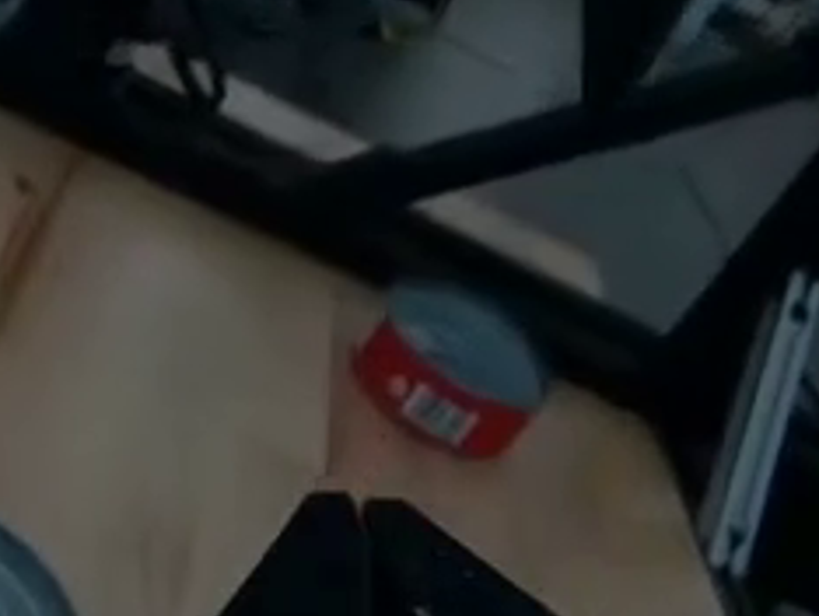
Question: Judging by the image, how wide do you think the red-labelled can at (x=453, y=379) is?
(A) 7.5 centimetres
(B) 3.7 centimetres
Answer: A

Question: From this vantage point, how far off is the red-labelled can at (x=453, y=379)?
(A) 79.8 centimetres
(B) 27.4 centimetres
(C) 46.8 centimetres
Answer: C

